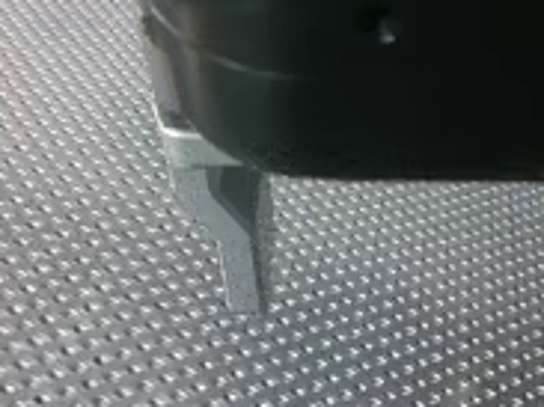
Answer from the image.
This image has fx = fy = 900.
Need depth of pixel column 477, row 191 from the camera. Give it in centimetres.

82.1 cm.

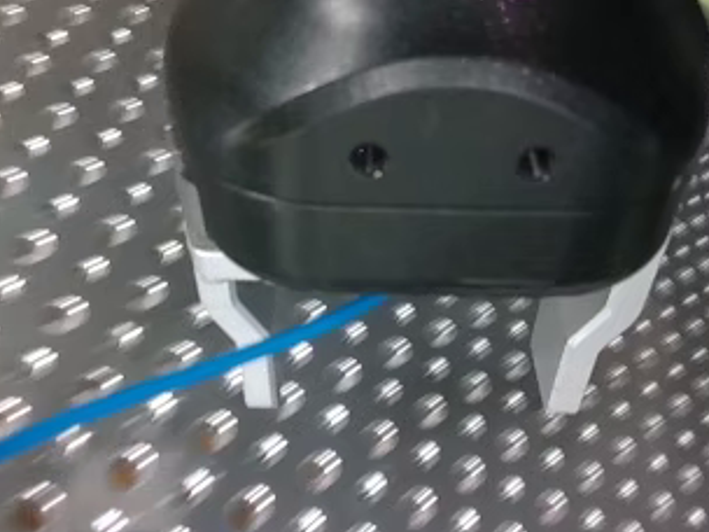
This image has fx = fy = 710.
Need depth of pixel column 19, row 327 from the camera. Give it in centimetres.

16.3 cm.

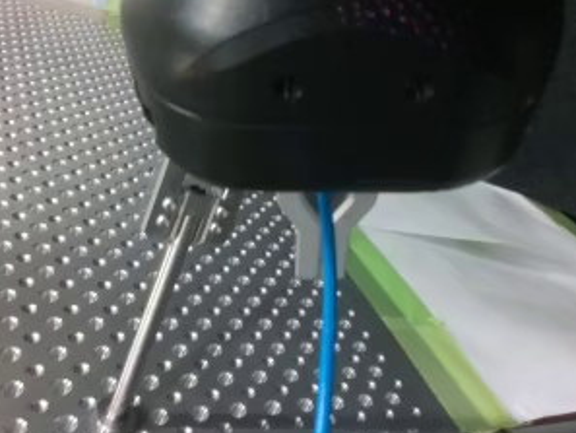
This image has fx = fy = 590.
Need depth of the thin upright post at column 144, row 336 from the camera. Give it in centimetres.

22.8 cm.

